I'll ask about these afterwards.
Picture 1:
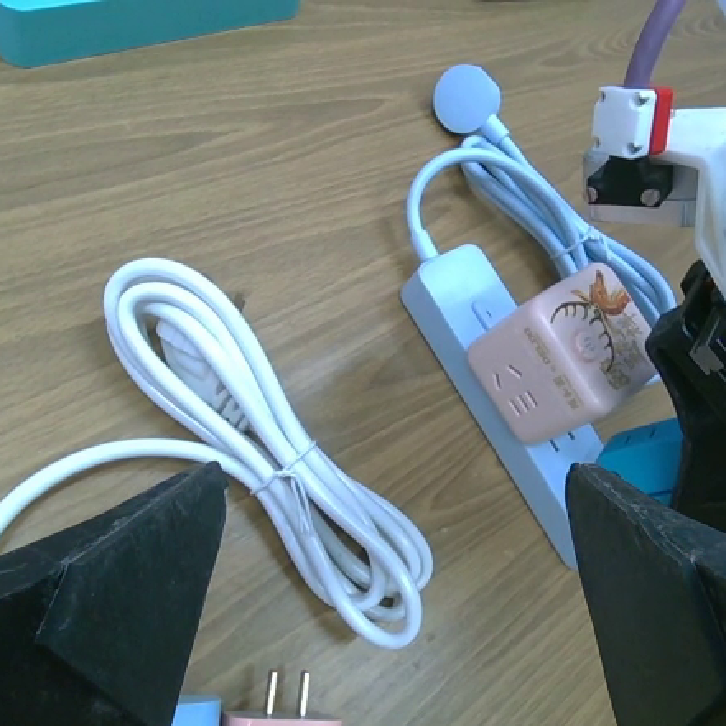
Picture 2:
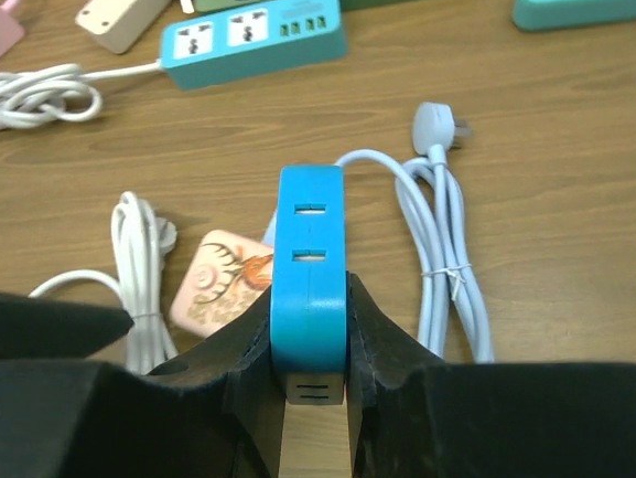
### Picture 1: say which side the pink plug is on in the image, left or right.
right

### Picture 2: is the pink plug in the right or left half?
left

